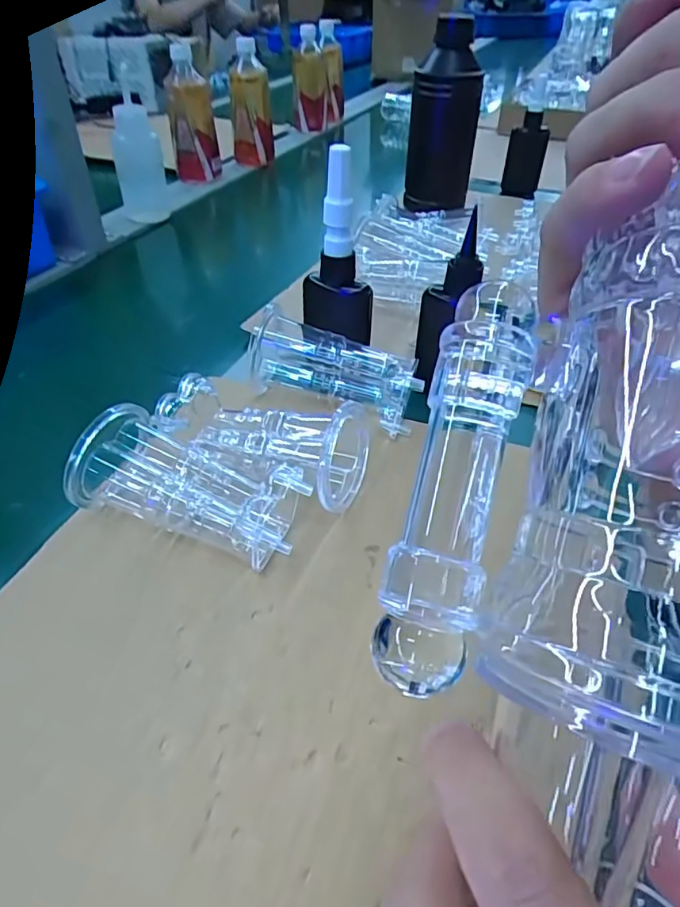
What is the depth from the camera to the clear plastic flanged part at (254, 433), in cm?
37.2
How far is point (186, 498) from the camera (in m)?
0.315
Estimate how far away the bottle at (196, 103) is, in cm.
88.2
